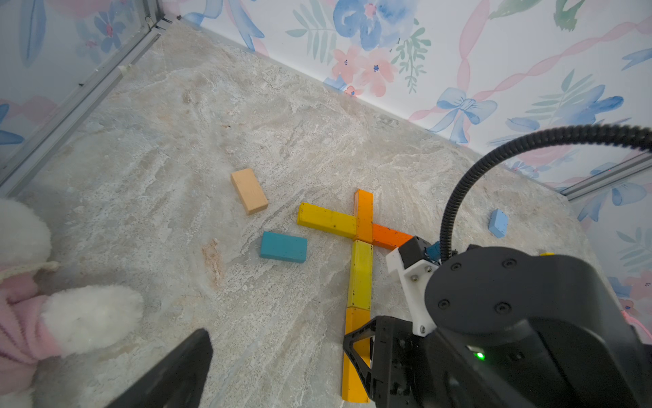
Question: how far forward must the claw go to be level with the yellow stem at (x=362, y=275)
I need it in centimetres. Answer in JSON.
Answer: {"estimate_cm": 18.0}

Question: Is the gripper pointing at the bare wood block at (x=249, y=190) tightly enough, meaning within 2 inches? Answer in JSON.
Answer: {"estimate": false}

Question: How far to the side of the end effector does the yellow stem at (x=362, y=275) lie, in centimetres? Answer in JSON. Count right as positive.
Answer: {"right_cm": 5.6}

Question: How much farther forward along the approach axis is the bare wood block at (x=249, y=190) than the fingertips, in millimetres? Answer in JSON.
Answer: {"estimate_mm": 223}

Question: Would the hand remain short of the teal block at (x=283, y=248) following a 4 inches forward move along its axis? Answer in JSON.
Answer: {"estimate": true}

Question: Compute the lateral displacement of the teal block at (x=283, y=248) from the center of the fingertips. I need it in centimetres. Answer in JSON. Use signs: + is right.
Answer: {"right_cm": -4.9}

